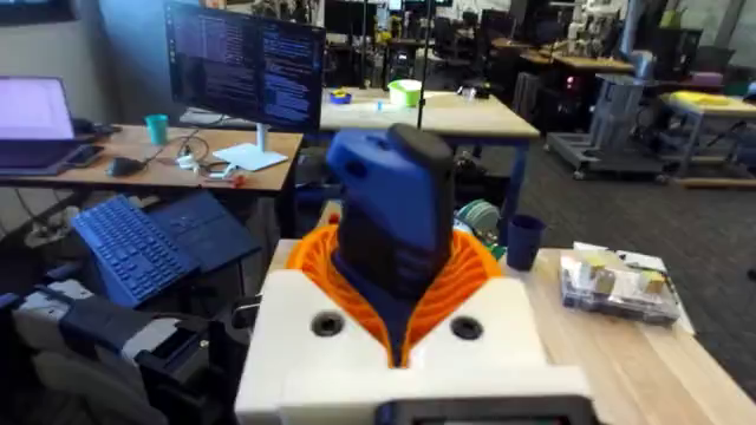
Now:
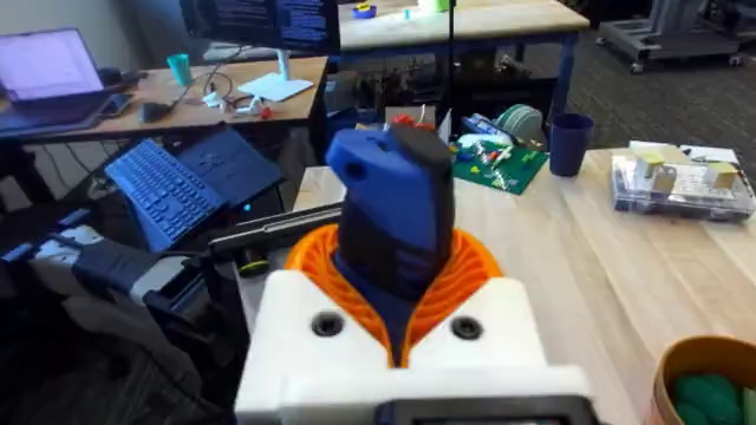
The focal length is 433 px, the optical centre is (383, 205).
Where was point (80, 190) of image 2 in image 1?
[18, 236]
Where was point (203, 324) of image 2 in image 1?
[196, 385]
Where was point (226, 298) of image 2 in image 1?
[229, 360]
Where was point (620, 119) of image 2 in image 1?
[564, 221]
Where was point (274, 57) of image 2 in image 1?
[253, 128]
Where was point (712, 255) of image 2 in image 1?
[646, 354]
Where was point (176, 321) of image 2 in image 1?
[167, 382]
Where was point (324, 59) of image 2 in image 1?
[300, 136]
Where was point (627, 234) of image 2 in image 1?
[574, 329]
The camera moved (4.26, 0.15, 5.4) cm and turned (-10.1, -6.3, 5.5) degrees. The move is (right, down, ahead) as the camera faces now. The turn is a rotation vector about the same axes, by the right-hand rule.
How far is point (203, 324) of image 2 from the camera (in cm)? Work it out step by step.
In image 1: (196, 385)
Lens distortion: small
Without the rotation = (196, 385) rotated by (10.1, 6.3, -5.5) degrees = (272, 309)
Shift in x = 272 - 203 = 69 px
Pixels from centre = 272 - 383 = -111 px
Depth = (focal length * move right - pixels from centre * move ahead) / shift = (433 * 4.26 - (-111) * 5.4) / 69 = (1844.58 - (-599.4)) / 69 = 2443.98 / 69 = 35.4 cm
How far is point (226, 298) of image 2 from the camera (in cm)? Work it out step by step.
In image 1: (229, 360)
Lens distortion: small
Without the rotation = (229, 360) rotated by (10.1, 6.3, -5.5) degrees = (297, 286)
Shift in x = 297 - 226 = 71 px
Pixels from centre = 297 - 383 = -86 px
Depth = (focal length * move right - pixels from centre * move ahead) / shift = (433 * 4.26 - (-86) * 5.4) / 71 = (1844.58 - (-464.4)) / 71 = 2308.98 / 71 = 32.5 cm
